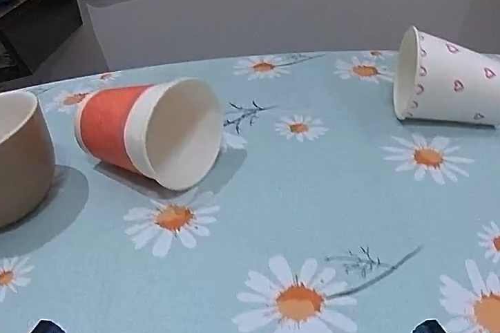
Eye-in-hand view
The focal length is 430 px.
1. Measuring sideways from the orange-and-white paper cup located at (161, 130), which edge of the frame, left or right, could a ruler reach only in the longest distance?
right
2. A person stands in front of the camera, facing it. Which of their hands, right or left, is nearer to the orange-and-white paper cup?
right
